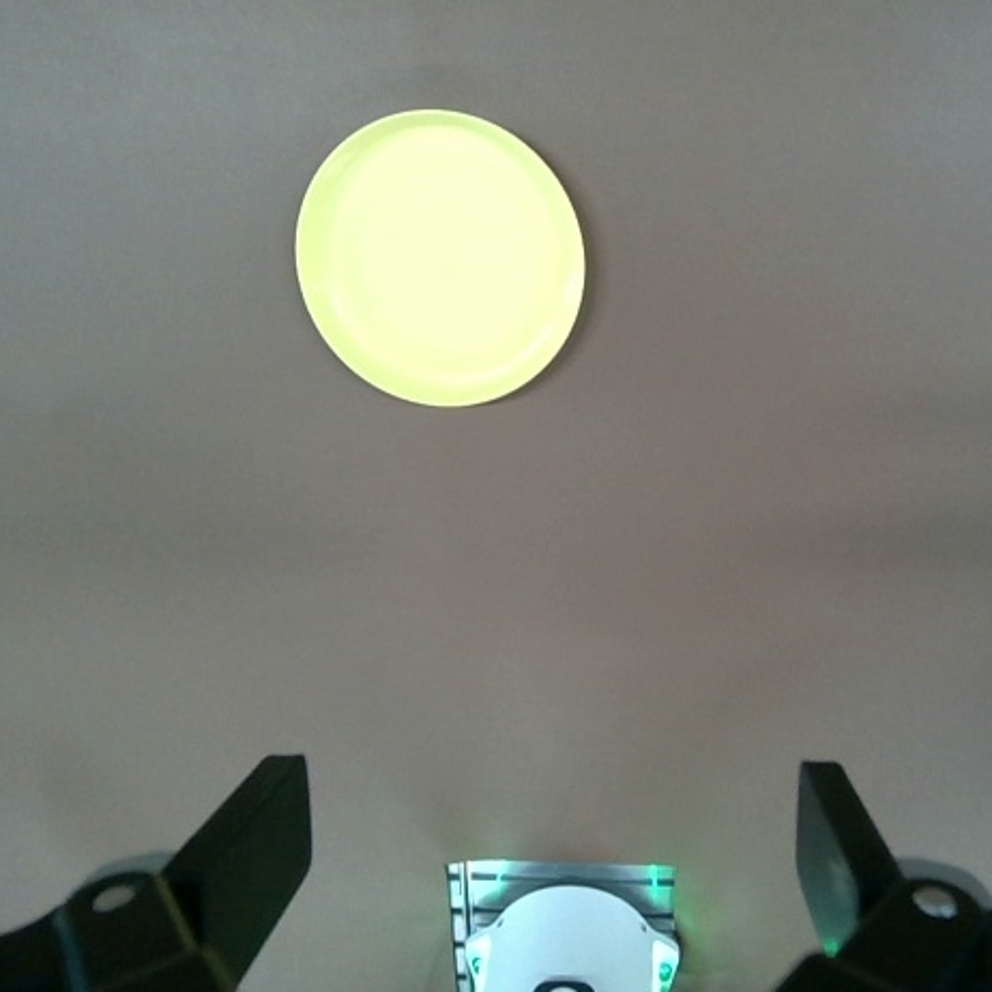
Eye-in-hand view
Taken left-right from the claw, the yellow plate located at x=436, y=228 is located 10.3cm to the left.
Relative to where the jaws point in the wrist view, the yellow plate is 17.8cm up.
Only counting the approach direction, the yellow plate is forward of the fingertip plane by 39.9cm.
